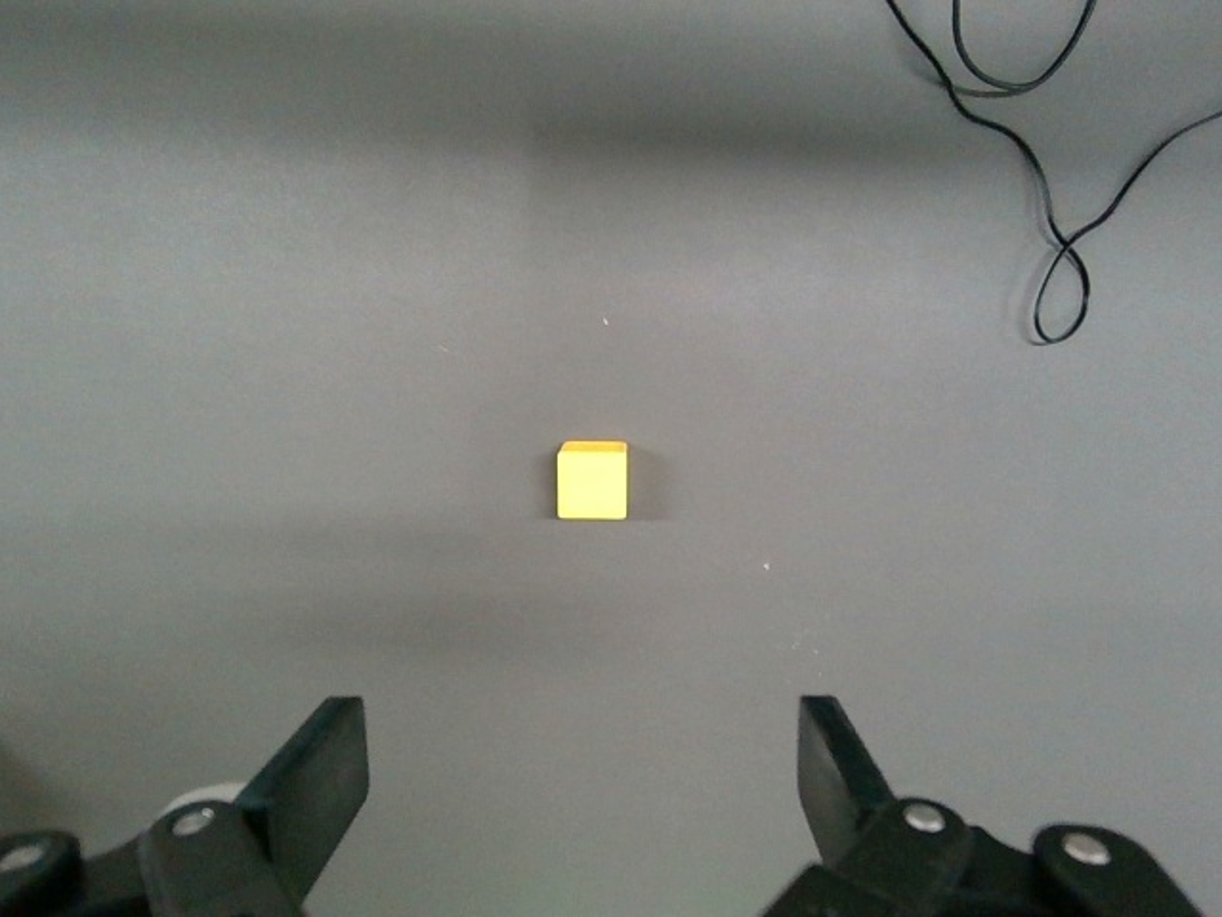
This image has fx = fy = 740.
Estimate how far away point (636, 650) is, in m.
0.62
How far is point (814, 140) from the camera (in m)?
0.55
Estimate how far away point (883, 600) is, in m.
0.61
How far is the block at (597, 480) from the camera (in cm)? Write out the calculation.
True size ≈ 5.0 cm
Edges: (558, 480), (627, 480)
Size in pixels = 627 − 558 = 69 px
Depth = focal length × true size ÷ size in pixels = 740 × 5.0 ÷ 69 = 53.6 cm
